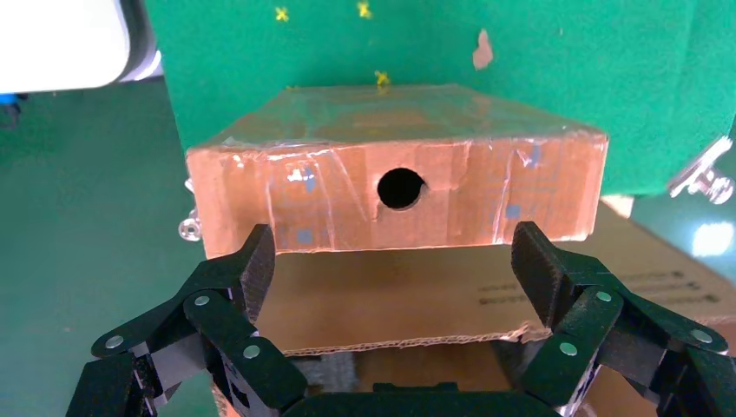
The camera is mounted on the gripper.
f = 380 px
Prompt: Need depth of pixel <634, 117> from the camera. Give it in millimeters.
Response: 384 mm

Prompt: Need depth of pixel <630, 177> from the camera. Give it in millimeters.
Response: 400 mm

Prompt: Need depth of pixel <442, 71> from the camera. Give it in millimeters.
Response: 352 mm

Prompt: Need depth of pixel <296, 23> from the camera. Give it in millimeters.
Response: 331 mm

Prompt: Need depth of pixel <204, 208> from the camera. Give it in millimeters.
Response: 152 mm

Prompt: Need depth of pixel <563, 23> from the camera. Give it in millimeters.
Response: 348 mm

